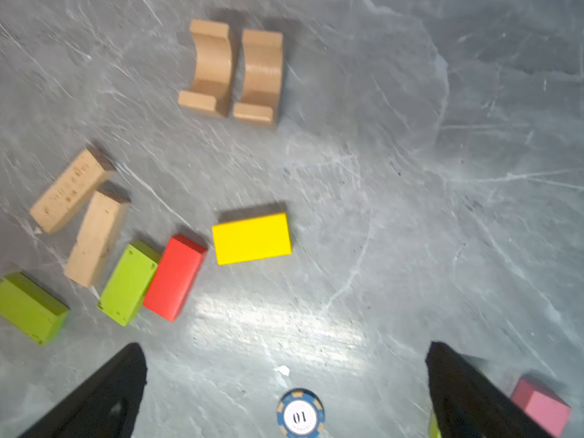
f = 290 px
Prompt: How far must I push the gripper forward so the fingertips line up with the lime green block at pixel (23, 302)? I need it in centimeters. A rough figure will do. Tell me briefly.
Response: Roughly 12 centimeters ahead of the tips.

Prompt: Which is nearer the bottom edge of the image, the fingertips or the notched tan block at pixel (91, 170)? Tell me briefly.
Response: The fingertips are nearer the bottom of the image than the notched tan block at pixel (91, 170).

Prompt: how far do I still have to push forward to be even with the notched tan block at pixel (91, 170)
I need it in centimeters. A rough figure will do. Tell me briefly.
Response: About 16 centimeters along the axis.

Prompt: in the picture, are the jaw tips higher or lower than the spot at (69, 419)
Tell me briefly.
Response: In the picture, the jaw tips appear higher than the spot at (69, 419).

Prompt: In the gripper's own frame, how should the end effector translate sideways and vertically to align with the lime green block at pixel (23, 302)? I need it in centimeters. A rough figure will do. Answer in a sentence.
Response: The gripper should go 23 centimeters to the left and 10 centimeters down.

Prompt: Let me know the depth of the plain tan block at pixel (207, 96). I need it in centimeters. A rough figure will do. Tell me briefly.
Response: Depth: 21 centimeters.

